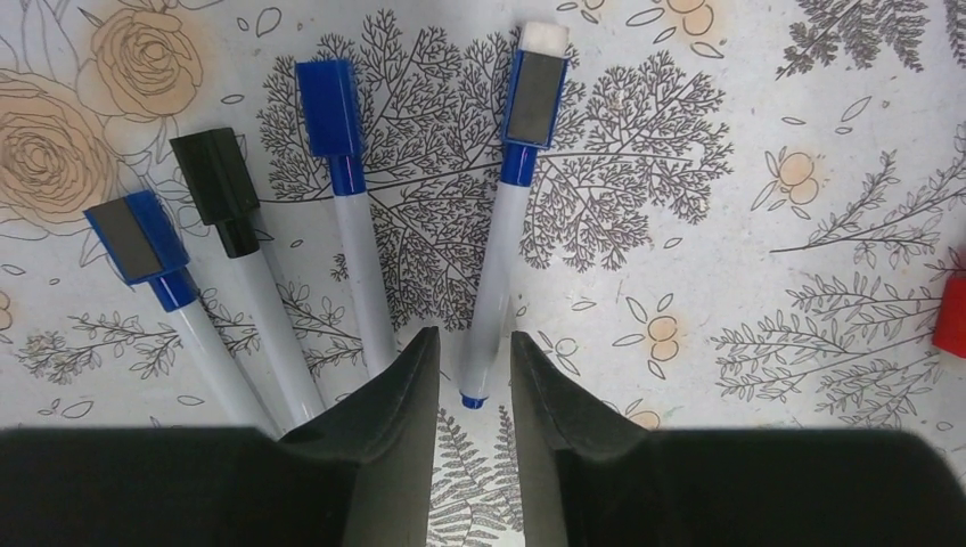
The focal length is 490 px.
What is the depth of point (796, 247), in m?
0.151
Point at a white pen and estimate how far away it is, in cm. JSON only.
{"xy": [538, 74], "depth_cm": 12.2}
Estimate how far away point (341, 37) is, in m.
0.126
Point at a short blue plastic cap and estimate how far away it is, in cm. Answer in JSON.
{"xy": [327, 76], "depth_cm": 11.8}
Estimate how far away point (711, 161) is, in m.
0.141
